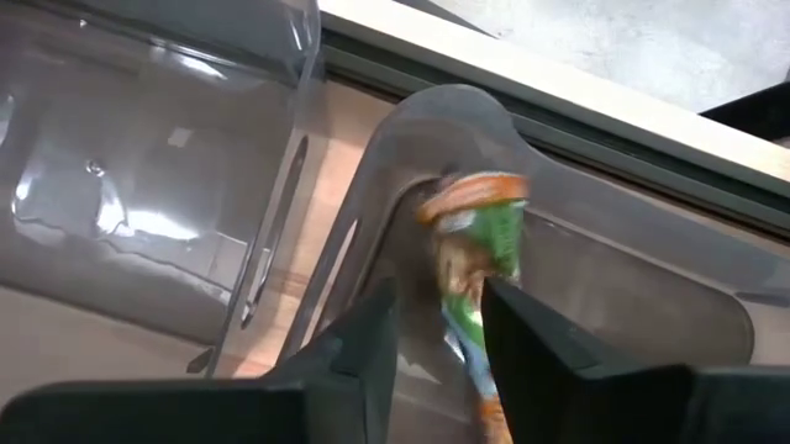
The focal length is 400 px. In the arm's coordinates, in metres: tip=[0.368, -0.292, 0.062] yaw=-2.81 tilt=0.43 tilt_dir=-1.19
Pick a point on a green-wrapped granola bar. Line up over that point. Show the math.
Green-wrapped granola bar: pixel (475, 267)
Going straight down, the gripper lands at: (428, 276)
Offset right in the picture ≈ 0.014 m
Offset up in the picture ≈ 0.007 m
Picture right, in the arm's axes = (cos(yaw), sin(yaw)) = (cos(-2.81), sin(-2.81)) = (-0.946, -0.326)
Picture up, in the arm's axes = (-sin(yaw), cos(yaw)) = (0.326, -0.946)
Move = offset right × picture right + offset up × picture up = 0.014 × (-0.946, -0.326) + 0.007 × (0.326, -0.946) = (-0.011, -0.011) m
Target = tip + move = (0.368, -0.292) + (-0.011, -0.011) = (0.357, -0.303) m
Length of the move = √((-0.011)² + (-0.011)²) = 0.016 m
Lined up to begin with (within 0.02 m)? 0.016 < 0.02, so yes
